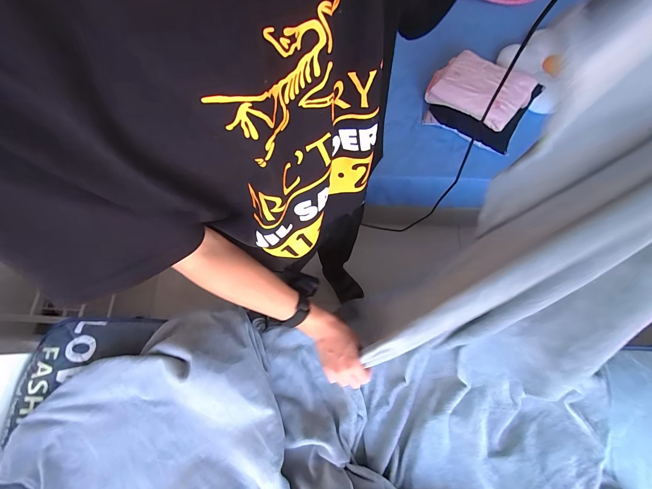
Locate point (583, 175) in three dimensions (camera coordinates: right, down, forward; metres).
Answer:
(0.273, -0.073, 0.301)

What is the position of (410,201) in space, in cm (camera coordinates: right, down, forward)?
(35.1, -17.8, 118.6)

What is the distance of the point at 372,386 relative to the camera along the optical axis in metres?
0.666

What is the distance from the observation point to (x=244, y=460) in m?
0.612

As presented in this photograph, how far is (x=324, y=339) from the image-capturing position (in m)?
0.506

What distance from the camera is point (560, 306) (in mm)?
443

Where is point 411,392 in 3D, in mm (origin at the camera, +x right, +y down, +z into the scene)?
(193, 335, 644)

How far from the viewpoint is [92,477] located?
24.87 inches

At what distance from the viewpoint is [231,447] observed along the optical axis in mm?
625

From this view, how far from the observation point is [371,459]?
62.1cm

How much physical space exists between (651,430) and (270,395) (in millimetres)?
867

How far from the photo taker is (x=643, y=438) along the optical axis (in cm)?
63.8

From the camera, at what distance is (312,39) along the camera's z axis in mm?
193

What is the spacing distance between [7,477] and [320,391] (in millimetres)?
680

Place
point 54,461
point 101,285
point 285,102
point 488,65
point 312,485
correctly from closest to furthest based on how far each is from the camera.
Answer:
point 285,102 < point 101,285 < point 312,485 < point 54,461 < point 488,65

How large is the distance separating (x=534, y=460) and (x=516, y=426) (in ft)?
0.202

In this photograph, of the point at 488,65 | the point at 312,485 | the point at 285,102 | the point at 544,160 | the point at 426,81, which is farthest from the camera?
the point at 426,81

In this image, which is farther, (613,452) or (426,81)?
(426,81)

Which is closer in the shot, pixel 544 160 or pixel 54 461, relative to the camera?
pixel 544 160

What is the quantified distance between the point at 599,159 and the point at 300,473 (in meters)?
0.728

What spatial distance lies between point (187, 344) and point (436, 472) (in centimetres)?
62.2

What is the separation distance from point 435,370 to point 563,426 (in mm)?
295

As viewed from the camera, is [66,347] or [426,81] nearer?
[66,347]
